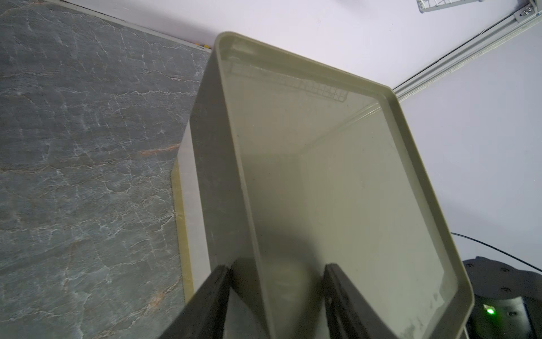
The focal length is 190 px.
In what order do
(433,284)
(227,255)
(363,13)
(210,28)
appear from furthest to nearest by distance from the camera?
(363,13) > (210,28) > (433,284) > (227,255)

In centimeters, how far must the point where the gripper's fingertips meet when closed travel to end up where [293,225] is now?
2.6

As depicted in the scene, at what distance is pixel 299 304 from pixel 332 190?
0.211ft

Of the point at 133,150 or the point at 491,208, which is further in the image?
the point at 491,208

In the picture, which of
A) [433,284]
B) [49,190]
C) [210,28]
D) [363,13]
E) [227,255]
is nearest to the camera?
[227,255]

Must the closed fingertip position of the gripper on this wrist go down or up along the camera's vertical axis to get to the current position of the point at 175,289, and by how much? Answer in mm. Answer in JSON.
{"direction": "down", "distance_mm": 87}

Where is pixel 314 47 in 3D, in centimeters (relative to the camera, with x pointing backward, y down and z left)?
(-44.5, -26.2, -10.0)

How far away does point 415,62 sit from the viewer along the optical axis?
57.6cm

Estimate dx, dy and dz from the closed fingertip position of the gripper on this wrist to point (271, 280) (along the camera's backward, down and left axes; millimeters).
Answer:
(0, 3, 0)

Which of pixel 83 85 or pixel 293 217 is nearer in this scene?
pixel 293 217

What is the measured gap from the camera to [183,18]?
1.057 feet

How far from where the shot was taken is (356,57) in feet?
1.655

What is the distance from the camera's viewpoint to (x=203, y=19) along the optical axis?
13.10 inches

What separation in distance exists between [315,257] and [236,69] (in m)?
0.113

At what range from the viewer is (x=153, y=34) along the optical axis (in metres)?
0.309

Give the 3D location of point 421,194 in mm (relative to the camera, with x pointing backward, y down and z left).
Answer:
(-183, 25, -145)

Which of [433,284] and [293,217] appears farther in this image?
[433,284]

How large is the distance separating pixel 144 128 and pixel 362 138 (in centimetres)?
27.2

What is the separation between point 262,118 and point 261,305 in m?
0.087

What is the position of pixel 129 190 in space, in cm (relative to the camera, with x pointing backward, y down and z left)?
(-23.2, 2.6, 17.4)

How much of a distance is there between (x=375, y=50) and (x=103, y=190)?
2.043 feet

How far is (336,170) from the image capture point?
0.132 metres

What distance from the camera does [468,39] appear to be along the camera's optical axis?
523 mm

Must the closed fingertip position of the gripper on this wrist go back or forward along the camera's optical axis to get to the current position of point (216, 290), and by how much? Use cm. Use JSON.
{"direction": "back", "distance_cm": 1.9}

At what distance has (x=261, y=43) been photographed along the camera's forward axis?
0.371 ft

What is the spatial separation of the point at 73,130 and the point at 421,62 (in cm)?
81.7

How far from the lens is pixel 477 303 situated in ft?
0.539
